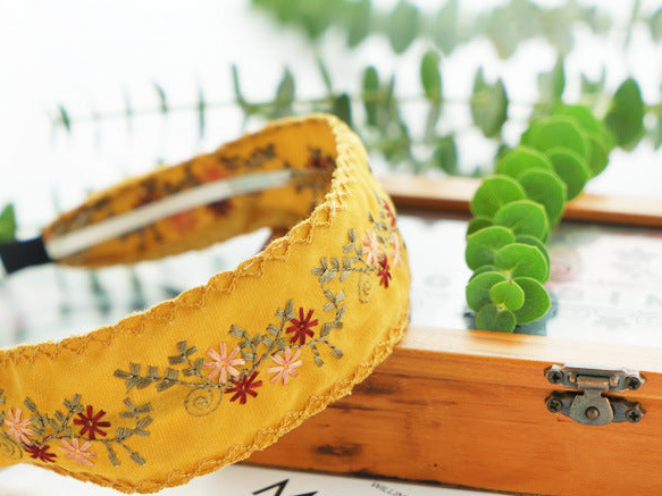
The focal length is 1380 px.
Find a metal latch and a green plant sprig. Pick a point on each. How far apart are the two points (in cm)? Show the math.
Metal latch: pixel (594, 395), depth: about 41.7 cm
Green plant sprig: pixel (530, 212), depth: about 45.6 cm
Gap across the image: about 5.9 cm
Depth gap = 45.6 - 41.7 = 3.9 cm
Total distance = sqrt(gap across the image^2 + depth gap^2) = sqrt(5.9^2 + 3.9^2) = 7.1 cm
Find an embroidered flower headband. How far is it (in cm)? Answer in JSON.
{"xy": [203, 334], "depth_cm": 40.1}
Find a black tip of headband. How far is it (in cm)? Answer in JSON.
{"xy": [22, 253], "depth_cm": 57.0}
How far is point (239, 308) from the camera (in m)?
0.402
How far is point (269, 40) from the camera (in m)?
0.719
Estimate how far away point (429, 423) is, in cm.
43.9
